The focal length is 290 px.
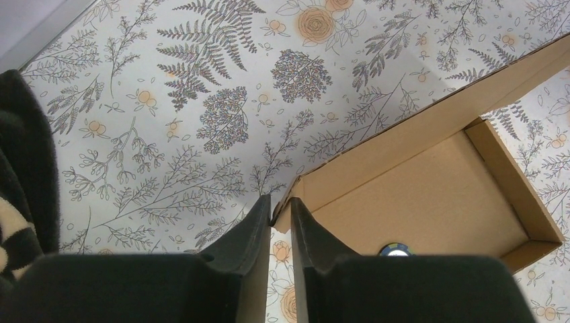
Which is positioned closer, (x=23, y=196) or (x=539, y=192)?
(x=23, y=196)

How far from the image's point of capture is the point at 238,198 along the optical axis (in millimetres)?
291

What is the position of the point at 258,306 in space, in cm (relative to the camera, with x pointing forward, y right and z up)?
(8.0, -0.8, -3.9)

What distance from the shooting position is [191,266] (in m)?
0.034

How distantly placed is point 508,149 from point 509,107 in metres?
0.046

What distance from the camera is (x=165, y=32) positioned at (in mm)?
302

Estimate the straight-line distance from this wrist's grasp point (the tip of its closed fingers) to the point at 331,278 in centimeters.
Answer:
10.7

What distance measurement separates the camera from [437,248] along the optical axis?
29.2 cm

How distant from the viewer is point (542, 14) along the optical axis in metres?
0.318

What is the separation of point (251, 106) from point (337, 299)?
0.272 m

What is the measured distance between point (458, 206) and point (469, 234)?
3.0 cm

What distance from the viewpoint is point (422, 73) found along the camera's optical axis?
308 mm

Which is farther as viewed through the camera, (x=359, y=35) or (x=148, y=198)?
(x=359, y=35)

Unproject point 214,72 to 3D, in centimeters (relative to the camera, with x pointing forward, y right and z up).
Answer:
(30.0, -7.5, 9.6)

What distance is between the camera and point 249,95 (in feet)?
0.983

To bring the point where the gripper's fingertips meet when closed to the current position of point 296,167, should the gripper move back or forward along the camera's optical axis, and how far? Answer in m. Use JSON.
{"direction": "forward", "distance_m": 0.146}

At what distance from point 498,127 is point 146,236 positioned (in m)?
0.383

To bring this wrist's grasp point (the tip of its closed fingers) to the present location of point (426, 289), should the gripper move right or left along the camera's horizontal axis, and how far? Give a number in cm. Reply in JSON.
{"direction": "right", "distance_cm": 1.7}

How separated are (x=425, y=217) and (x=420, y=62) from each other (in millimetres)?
164

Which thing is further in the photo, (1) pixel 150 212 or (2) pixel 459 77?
(2) pixel 459 77

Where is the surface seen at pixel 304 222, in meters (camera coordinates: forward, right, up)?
(0.104, 0.007, -0.021)

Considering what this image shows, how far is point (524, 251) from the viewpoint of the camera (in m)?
0.284

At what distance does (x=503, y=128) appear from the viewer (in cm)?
30.7

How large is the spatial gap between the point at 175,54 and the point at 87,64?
3.56 inches

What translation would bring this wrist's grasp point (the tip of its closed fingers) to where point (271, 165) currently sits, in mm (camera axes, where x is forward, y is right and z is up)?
(146, -13, 17)
